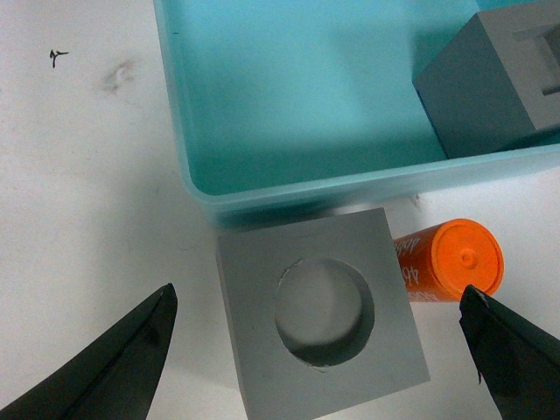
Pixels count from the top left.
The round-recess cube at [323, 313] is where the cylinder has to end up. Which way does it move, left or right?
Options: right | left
left
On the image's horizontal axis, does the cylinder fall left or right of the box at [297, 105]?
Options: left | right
right
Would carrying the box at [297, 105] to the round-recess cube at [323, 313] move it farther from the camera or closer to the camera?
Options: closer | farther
closer
